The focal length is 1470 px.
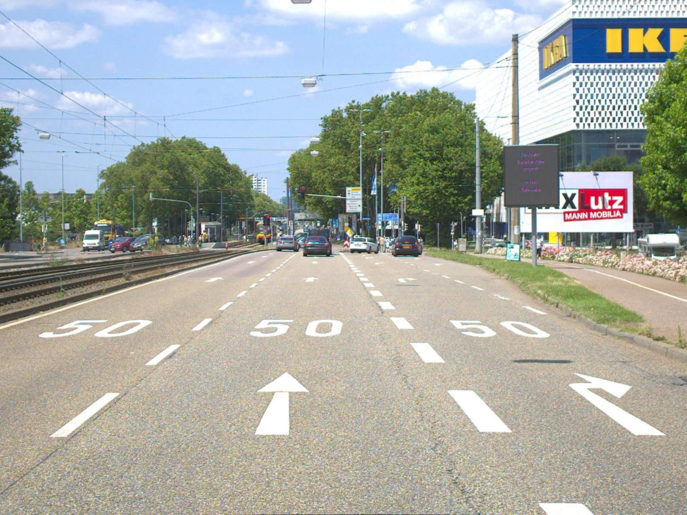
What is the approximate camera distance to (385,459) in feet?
33.7

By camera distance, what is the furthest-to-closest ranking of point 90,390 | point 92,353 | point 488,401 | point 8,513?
point 92,353 → point 90,390 → point 488,401 → point 8,513

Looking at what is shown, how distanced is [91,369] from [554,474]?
28.0 ft

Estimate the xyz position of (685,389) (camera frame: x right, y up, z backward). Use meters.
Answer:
(3.57, -1.36, -15.36)

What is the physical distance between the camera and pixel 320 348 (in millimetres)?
20013

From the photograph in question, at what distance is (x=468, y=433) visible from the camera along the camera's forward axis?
38.2ft

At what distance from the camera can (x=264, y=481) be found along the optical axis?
31.4 ft

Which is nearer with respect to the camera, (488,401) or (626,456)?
(626,456)

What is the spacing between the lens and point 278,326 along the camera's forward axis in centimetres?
2434

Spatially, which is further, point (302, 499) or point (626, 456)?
point (626, 456)

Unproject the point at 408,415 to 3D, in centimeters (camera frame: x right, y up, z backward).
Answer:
(57, -136, -1277)

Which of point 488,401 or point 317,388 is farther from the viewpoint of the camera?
point 317,388

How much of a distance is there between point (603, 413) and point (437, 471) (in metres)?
3.58

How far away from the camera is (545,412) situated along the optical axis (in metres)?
13.1

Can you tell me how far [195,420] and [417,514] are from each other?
4532 mm

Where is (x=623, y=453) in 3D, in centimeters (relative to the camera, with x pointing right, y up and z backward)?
(204, -142, -1074)

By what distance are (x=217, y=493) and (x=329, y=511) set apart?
87cm

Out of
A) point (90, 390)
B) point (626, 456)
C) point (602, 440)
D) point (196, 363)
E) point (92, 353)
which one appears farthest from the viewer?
point (92, 353)

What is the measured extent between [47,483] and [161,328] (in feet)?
48.5

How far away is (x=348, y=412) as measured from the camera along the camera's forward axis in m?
13.0

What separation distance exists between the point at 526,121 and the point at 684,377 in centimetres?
5958

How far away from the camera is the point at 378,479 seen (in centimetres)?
953

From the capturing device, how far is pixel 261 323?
2525cm
